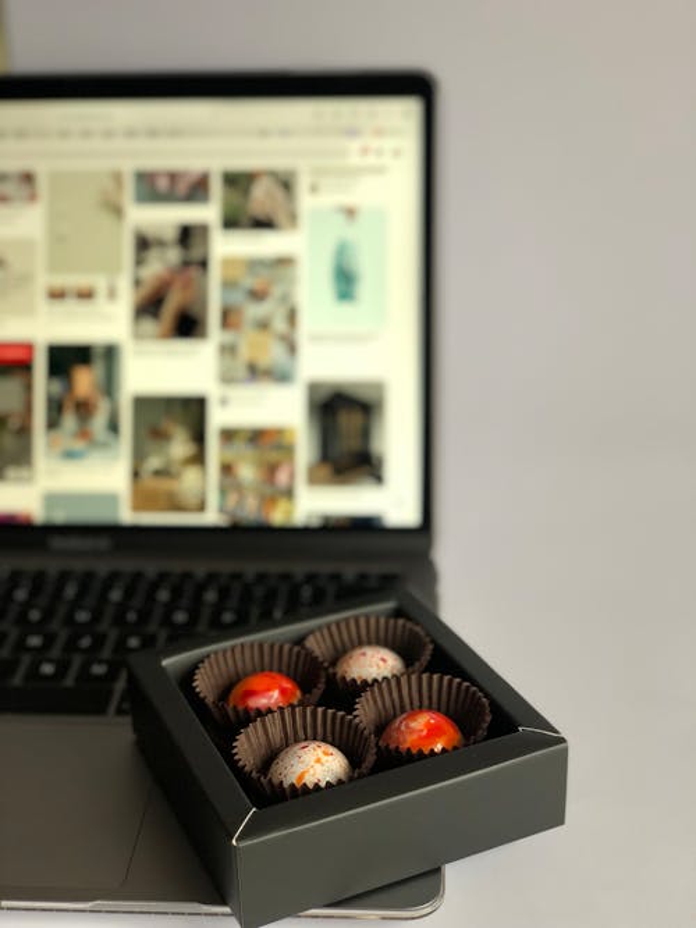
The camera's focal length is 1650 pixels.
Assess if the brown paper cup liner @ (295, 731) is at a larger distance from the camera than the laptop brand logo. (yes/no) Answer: No.
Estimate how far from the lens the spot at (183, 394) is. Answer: Approximately 27.8 inches.
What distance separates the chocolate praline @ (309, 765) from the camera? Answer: Approximately 19.3 inches.
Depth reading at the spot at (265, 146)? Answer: Approximately 27.5 inches.
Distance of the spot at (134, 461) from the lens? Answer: Approximately 27.9 inches.
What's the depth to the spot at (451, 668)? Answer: Approximately 21.2 inches.
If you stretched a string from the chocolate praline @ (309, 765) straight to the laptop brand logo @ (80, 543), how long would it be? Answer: Approximately 9.6 inches.
